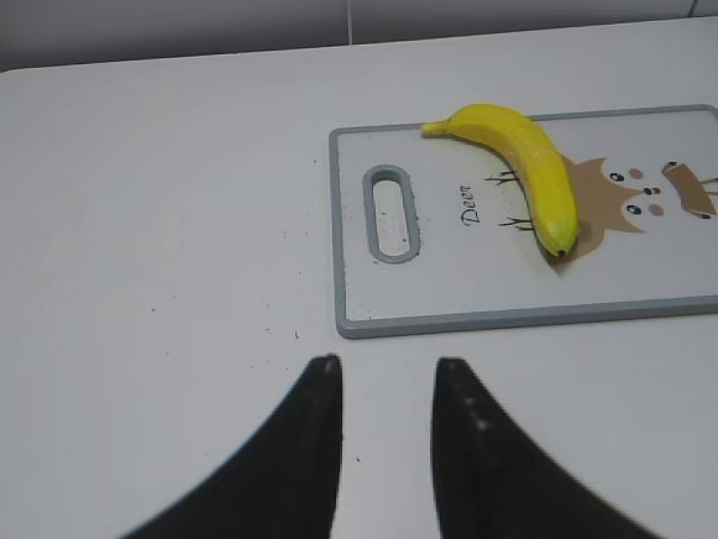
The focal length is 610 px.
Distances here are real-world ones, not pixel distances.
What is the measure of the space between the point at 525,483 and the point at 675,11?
79.1cm

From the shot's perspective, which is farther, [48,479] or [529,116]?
[529,116]

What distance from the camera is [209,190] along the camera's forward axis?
20.31 inches

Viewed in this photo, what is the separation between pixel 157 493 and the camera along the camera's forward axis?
35.7 cm

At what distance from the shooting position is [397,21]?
69.0 centimetres

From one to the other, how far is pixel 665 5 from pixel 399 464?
0.633 metres

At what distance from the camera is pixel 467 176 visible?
1.670 feet

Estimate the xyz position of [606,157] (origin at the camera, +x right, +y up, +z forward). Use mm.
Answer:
(213, 96, 517)

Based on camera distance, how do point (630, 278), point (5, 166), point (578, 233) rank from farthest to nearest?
point (5, 166) > point (578, 233) > point (630, 278)

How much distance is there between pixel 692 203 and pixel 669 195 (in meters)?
0.018

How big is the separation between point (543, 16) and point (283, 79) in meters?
0.319

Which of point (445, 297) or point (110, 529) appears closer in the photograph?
point (110, 529)

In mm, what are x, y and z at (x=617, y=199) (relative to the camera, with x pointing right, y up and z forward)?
(208, 56, 484)

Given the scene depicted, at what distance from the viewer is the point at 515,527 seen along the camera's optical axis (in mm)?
67

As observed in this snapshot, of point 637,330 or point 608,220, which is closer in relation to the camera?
point 637,330

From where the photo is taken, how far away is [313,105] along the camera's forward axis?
1.934ft

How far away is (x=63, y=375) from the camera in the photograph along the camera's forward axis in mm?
410

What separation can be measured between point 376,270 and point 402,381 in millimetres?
91

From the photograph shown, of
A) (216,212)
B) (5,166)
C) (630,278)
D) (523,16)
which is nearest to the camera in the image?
(630,278)

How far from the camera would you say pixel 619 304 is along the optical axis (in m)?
0.420

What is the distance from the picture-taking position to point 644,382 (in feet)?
1.271

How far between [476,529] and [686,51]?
0.687 meters

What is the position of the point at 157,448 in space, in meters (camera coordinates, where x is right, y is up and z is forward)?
(-0.120, -0.106, 0.375)
